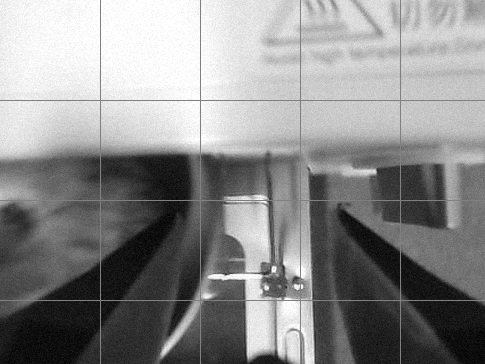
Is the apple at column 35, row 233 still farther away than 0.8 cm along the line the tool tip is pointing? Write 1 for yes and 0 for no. 1
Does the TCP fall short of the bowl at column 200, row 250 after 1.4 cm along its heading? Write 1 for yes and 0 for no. 1
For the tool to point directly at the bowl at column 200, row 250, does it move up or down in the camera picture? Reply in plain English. In my own camera frame, to point at the bowl at column 200, row 250 I have to go down.
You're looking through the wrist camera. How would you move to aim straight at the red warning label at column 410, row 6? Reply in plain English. To point right at the red warning label at column 410, row 6, I need to shift 2.7 cm right and 5.9 cm up.
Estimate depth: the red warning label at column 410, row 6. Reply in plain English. The camera is separated from the red warning label at column 410, row 6 by 9.1 cm.
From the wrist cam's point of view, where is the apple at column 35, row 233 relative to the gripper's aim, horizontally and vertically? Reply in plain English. The in-plane displacement between the gripper axis and the apple at column 35, row 233 amounts to 6.8 cm left and 1.5 cm down.
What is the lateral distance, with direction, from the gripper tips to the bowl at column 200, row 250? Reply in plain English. The arm's lateral step to align the jaws with the bowl at column 200, row 250 is 2.0 cm left.
